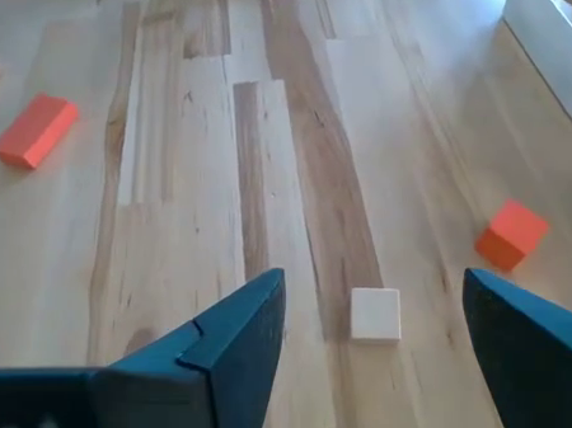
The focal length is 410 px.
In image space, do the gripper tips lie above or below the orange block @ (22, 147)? Below.
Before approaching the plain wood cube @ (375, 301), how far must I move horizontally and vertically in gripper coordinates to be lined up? Right 1.1 cm, then down 8.1 cm.
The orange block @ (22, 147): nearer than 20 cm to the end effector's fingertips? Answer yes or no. No.
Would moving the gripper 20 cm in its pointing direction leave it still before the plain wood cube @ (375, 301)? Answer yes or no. No.
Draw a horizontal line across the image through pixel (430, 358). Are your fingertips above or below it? Above.
